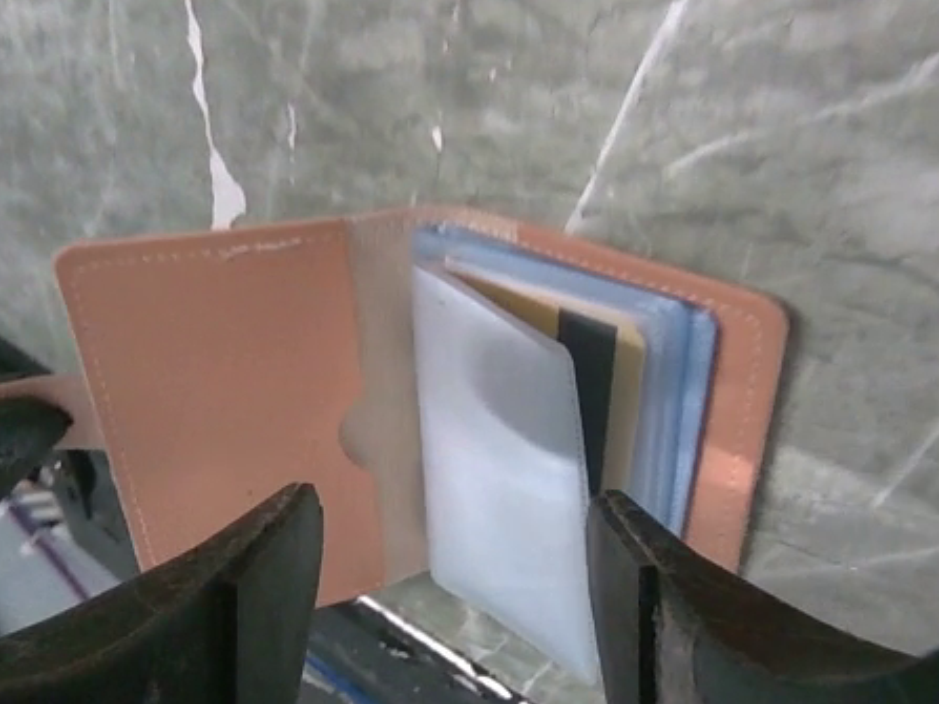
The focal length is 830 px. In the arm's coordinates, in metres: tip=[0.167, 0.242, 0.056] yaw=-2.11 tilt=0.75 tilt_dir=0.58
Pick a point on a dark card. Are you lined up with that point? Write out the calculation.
Dark card: at (589, 396)
Spot straight below the gripper: (536, 442)
Offset right in the picture ≈ 0.006 m
Offset up in the picture ≈ 0.009 m
Picture right, in the arm's axes = (cos(yaw), sin(yaw)) = (cos(-2.11), sin(-2.11)) = (-0.513, -0.858)
Picture up, in the arm's axes = (-sin(yaw), cos(yaw)) = (0.858, -0.513)
Move = offset right × picture right + offset up × picture up = 0.006 × (-0.513, -0.858) + 0.009 × (0.858, -0.513) = (0.005, -0.010) m
Target = tip + move = (0.167, 0.242) + (0.005, -0.010) = (0.172, 0.232) m
Length of the move = √(0.005² + (-0.010)²) = 0.011 m
Lined up (within 0.02 m)? 0.011 < 0.02, so yes
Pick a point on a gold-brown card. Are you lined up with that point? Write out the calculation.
Gold-brown card: at (530, 305)
Spot straight below the gripper: (536, 442)
Offset right in the picture ≈ -0.010 m
Offset up in the picture ≈ 0.023 m
Picture right, in the arm's axes = (cos(yaw), sin(yaw)) = (cos(-2.11), sin(-2.11)) = (-0.513, -0.858)
Picture up, in the arm's axes = (-sin(yaw), cos(yaw)) = (0.858, -0.513)
Move = offset right × picture right + offset up × picture up = -0.010 × (-0.513, -0.858) + 0.023 × (0.858, -0.513) = (0.025, -0.003) m
Target = tip + move = (0.167, 0.242) + (0.025, -0.003) = (0.192, 0.239) m
Length of the move = √(0.025² + (-0.003)²) = 0.025 m
Lined up (within 0.02 m)? 0.025 ≥ 0.02, so no
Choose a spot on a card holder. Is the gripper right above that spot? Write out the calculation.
Card holder: at (217, 406)
Spot straight below the gripper: (536, 442)
Offset right in the picture ≈ -0.071 m
Offset up in the picture ≈ -0.010 m (measured in the arm's xy plane; from this camera angle, the point appears above the landing spot)
Picture right, in the arm's axes = (cos(yaw), sin(yaw)) = (cos(-2.11), sin(-2.11)) = (-0.513, -0.858)
Picture up, in the arm's axes = (-sin(yaw), cos(yaw)) = (0.858, -0.513)
Move = offset right × picture right + offset up × picture up = -0.071 × (-0.513, -0.858) + (-0.010) × (0.858, -0.513) = (0.028, 0.066) m
Target = tip + move = (0.167, 0.242) + (0.028, 0.066) = (0.195, 0.308) m
Length of the move = √(0.028² + 0.066²) = 0.072 m
Lined up (within 0.02 m)? 0.072 ≥ 0.02, so no
